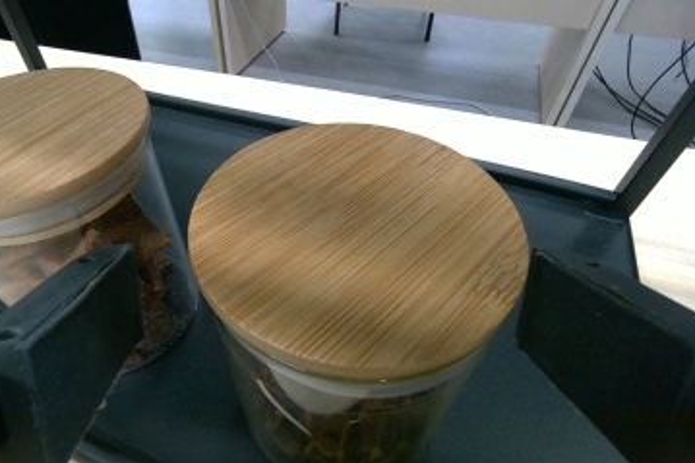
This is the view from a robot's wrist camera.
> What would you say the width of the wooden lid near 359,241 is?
6.4 centimeters
